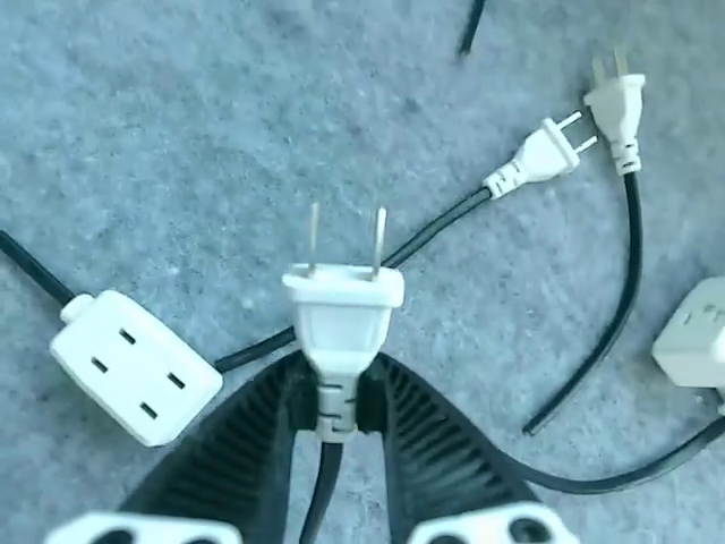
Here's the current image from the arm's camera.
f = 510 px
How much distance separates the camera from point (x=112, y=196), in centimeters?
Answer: 19.0 centimeters, roughly.
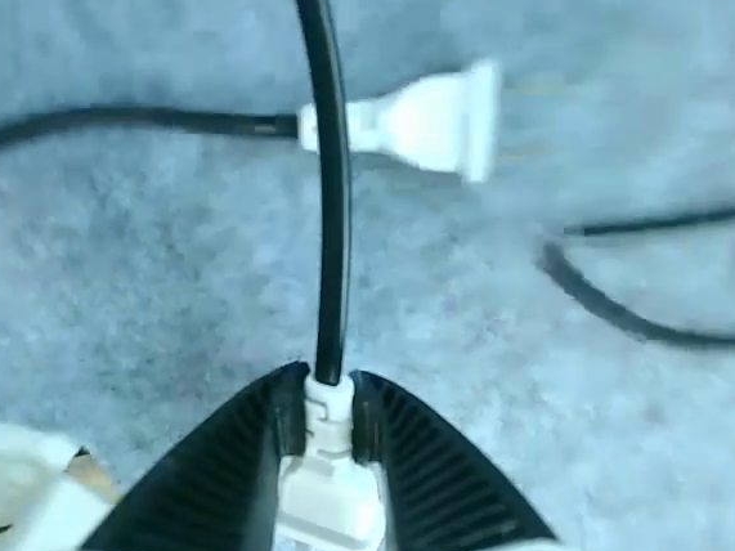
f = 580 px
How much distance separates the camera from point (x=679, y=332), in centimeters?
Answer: 15.0 centimeters, roughly.
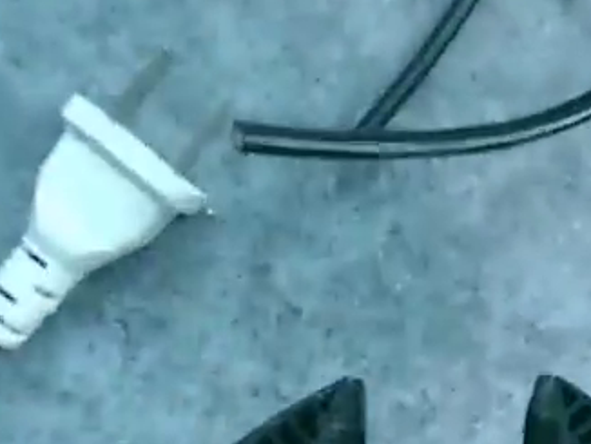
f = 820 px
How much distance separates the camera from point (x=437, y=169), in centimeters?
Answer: 13.9 centimeters, roughly.
